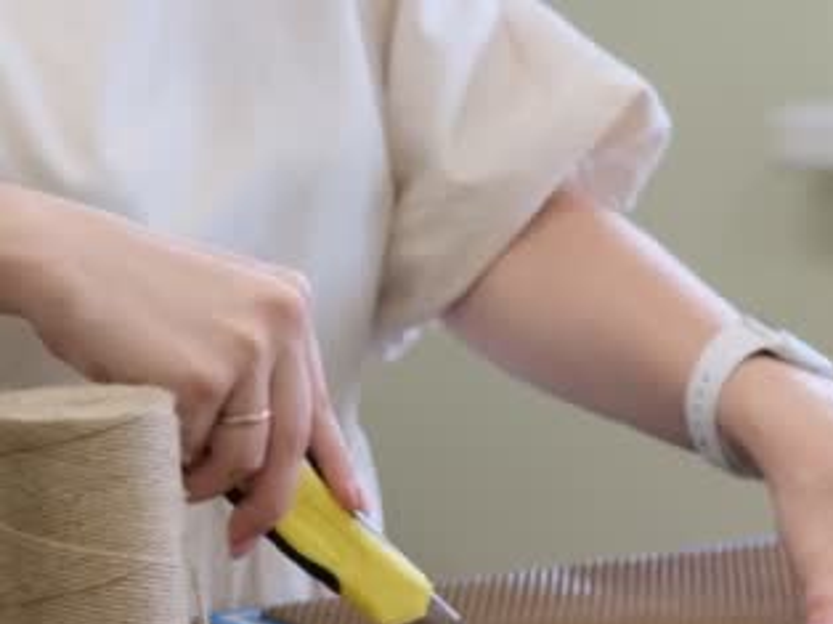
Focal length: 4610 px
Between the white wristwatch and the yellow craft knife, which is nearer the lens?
I'd say the yellow craft knife.
